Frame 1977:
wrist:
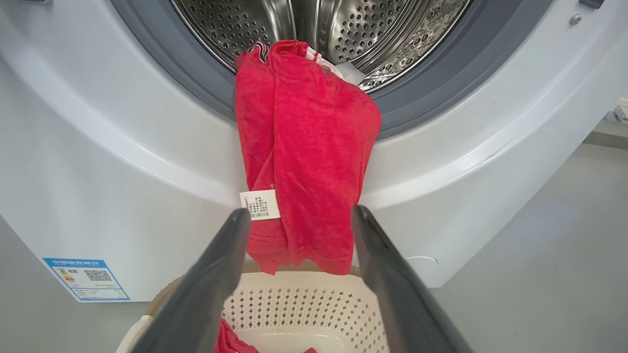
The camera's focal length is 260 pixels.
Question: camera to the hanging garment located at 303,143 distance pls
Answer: 19.2 cm or so.

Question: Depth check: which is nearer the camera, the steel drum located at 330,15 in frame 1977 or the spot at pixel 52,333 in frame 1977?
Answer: It's the spot at pixel 52,333 in frame 1977.

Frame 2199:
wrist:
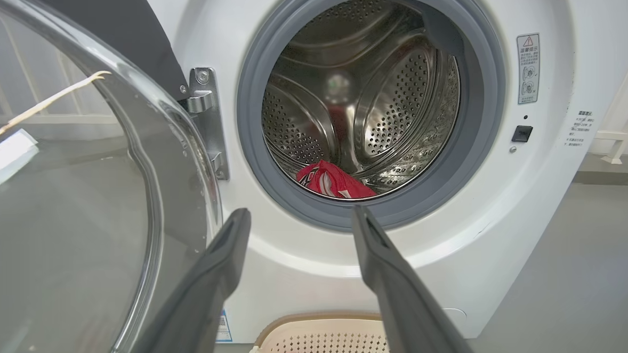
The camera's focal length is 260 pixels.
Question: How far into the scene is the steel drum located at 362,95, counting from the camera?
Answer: Its depth is about 63.4 cm.

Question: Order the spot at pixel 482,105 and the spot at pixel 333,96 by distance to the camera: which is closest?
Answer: The spot at pixel 482,105 is in front.

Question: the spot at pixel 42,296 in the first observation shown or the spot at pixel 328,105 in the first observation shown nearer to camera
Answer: That's the spot at pixel 328,105 in the first observation shown.

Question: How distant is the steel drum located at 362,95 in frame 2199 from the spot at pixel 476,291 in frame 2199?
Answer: About 46.5 cm.

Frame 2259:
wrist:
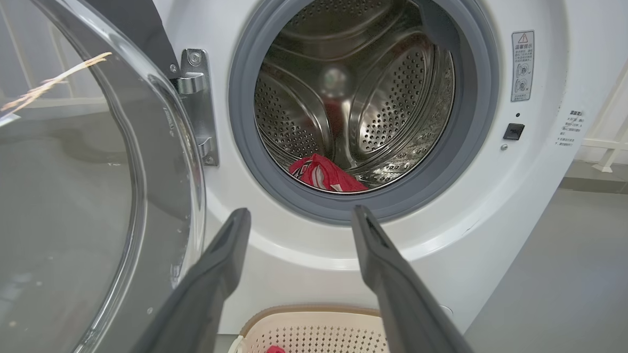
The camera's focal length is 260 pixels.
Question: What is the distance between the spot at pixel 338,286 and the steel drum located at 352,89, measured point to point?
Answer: Around 43.8 cm, point to point.

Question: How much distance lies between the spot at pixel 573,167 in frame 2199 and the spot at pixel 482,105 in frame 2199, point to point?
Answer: Straight line: 16.4 cm.

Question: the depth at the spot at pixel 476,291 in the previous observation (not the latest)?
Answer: Roughly 46.0 cm.

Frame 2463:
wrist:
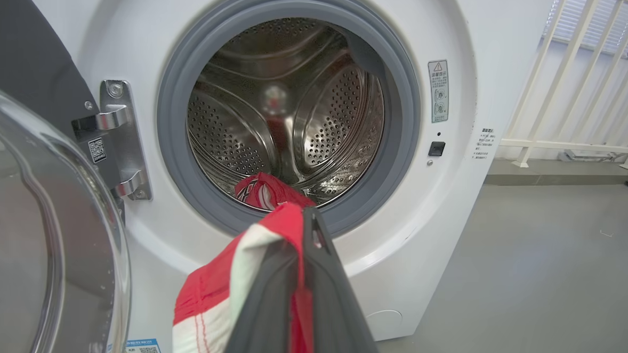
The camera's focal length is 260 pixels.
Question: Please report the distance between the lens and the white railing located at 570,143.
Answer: Roughly 147.0 cm from the viewpoint.

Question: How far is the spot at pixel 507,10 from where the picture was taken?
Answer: About 29.3 cm.

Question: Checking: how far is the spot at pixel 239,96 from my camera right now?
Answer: It's roughly 59.5 cm from the lens.

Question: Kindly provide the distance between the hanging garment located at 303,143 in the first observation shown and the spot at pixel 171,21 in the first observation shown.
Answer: 13.3 cm

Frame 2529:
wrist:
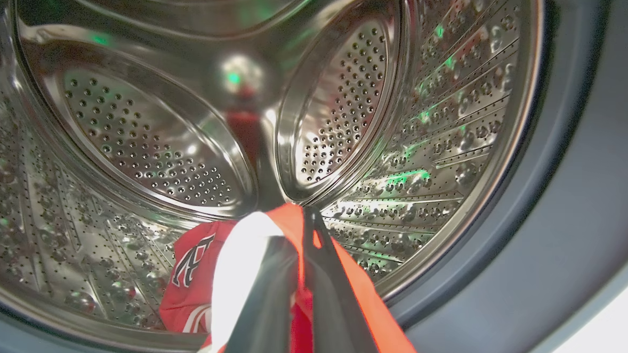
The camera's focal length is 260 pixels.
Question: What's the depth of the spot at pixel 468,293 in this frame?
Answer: It's 17.5 cm away.

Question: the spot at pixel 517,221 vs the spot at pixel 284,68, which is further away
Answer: I'd go with the spot at pixel 284,68.

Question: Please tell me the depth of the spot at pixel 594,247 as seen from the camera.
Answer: 12.2 cm, roughly.

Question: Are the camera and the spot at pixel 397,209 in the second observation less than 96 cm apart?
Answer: yes

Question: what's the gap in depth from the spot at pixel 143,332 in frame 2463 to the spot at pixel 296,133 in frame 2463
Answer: Roughly 28.2 cm.

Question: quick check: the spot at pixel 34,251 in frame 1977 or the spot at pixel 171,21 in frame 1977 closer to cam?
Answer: The spot at pixel 171,21 in frame 1977 is closer.

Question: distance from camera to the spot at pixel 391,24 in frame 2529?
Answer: Around 33.1 cm.

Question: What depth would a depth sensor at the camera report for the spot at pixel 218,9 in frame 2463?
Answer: It's about 24.6 cm away.

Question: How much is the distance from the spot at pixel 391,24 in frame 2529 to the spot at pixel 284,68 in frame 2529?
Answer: Estimated: 14.9 cm.

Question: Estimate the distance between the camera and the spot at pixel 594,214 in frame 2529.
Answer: Looks like 12.3 cm.

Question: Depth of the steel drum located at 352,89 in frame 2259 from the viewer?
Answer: I'd say 63.0 cm.

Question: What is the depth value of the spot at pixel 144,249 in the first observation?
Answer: Somewhere near 28.1 cm.

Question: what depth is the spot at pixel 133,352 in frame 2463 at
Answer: It's about 40.8 cm away.

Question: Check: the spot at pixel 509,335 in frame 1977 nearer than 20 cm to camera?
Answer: no

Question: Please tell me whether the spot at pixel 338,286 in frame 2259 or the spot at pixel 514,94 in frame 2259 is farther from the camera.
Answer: The farther one is the spot at pixel 338,286 in frame 2259.

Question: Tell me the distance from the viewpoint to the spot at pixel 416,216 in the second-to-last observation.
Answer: About 42.8 cm from the camera.

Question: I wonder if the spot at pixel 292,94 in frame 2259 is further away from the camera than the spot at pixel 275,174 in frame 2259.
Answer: yes

